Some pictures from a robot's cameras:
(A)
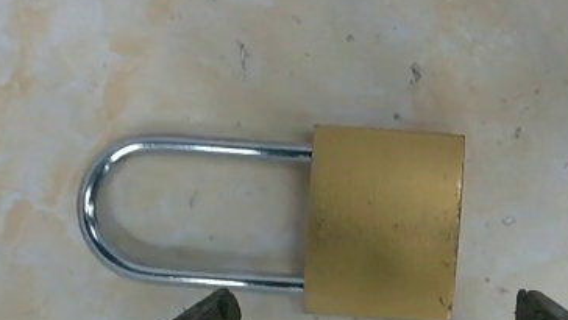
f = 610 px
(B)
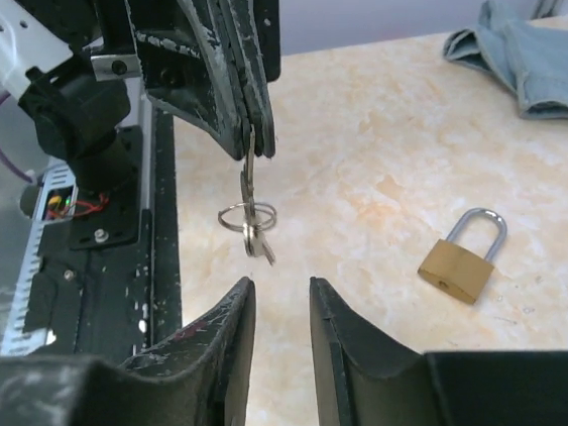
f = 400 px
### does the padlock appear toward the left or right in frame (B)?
right

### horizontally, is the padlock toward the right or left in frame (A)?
right

